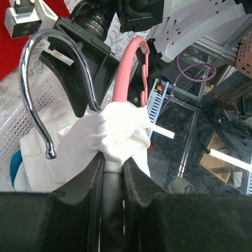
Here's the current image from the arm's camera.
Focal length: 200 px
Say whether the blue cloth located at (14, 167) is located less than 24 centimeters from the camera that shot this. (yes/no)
no
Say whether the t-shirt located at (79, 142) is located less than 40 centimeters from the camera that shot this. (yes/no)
yes
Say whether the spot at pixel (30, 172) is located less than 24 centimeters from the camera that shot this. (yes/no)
no
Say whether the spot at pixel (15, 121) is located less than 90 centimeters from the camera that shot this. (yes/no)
yes
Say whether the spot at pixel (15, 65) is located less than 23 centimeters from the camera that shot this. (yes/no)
no
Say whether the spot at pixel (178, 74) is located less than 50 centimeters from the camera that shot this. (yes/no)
no
